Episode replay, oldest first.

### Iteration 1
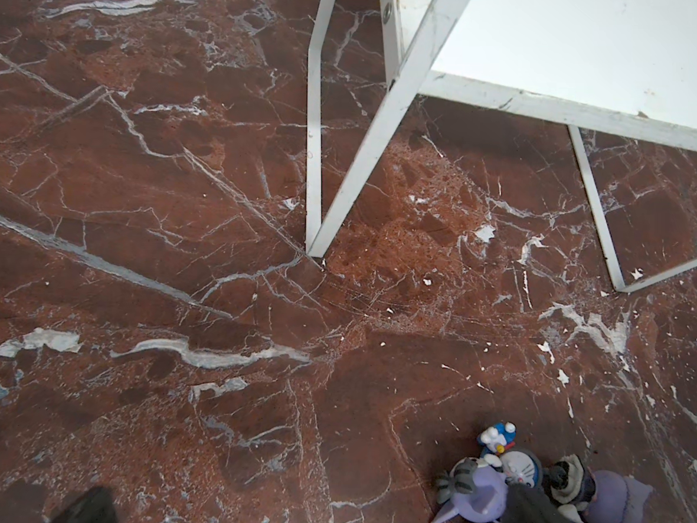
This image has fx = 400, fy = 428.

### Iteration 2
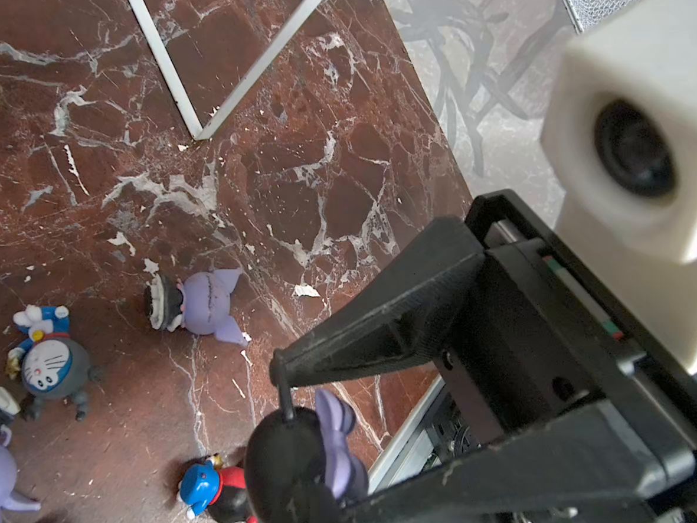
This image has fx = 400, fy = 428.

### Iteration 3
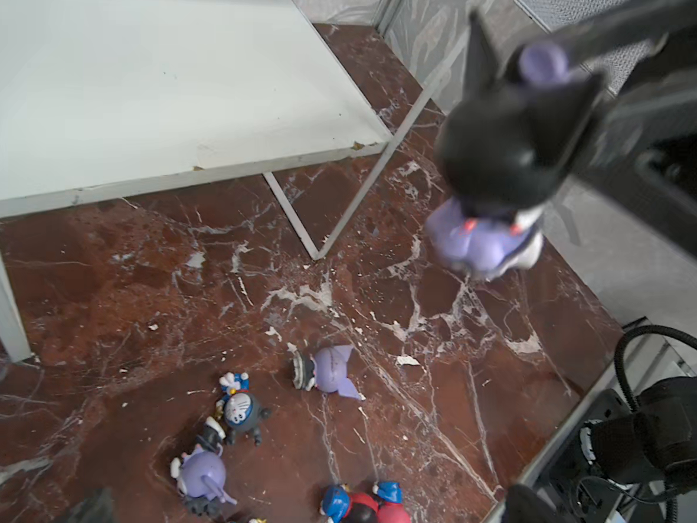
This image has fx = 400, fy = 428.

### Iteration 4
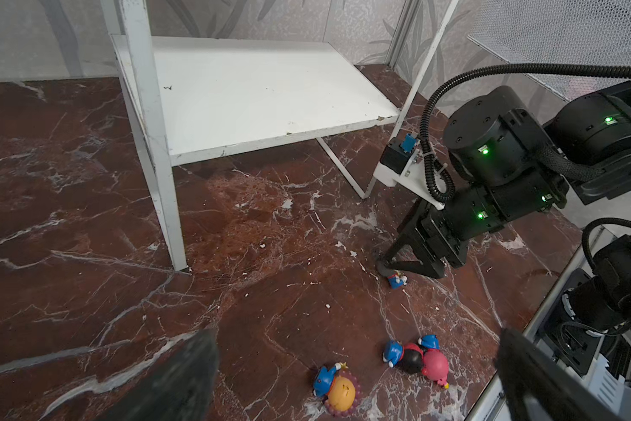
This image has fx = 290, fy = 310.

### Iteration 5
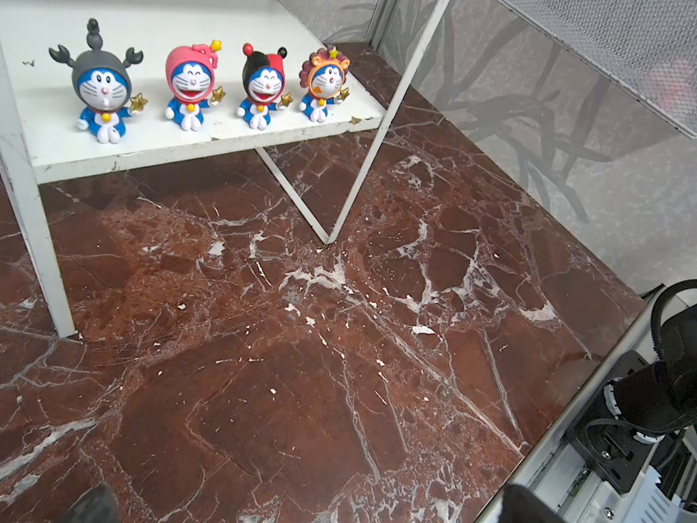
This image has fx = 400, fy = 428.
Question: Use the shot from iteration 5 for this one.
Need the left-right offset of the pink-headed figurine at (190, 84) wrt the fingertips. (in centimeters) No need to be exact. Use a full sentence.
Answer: Taken left-right from the claw, the pink-headed figurine at (190, 84) is located 7cm left.

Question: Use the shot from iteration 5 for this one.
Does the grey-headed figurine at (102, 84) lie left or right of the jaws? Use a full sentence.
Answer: Aligning the TCP with the grey-headed figurine at (102, 84) requires a shift to the left.

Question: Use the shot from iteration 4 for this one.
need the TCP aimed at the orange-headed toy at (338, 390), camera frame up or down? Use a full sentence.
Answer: To line up on the orange-headed toy at (338, 390), the camera view shows the gripper should go down.

